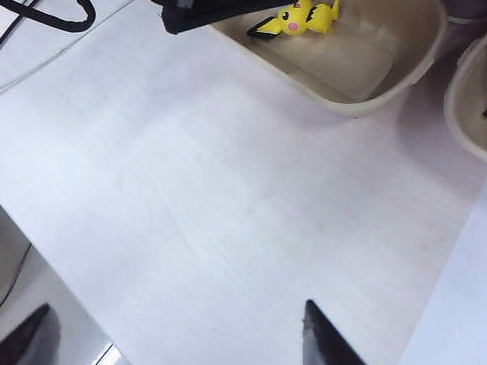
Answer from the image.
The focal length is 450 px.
TCP to the yellow doll along tool axis (meters)	0.305
the yellow doll left/right of gripper	right
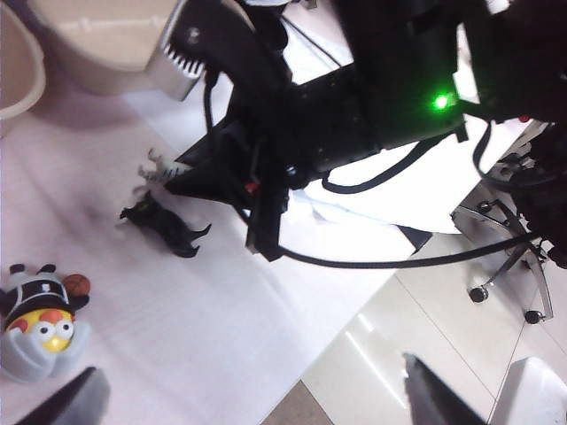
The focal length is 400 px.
TCP to the black cat doll at (166, 226) along tool axis (meters)	0.168
the black cat doll at (166, 226) left/right of gripper	left
